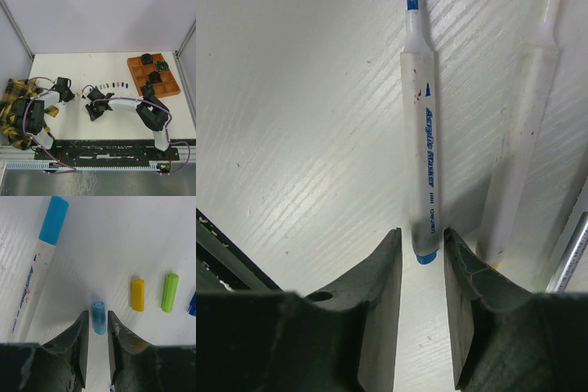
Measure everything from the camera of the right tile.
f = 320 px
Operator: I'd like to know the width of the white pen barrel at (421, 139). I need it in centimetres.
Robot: Around 1.2 cm across.
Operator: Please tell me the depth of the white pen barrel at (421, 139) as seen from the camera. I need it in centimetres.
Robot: Its depth is about 13.0 cm.
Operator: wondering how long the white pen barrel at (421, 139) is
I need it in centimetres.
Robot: My estimate is 9.1 cm.
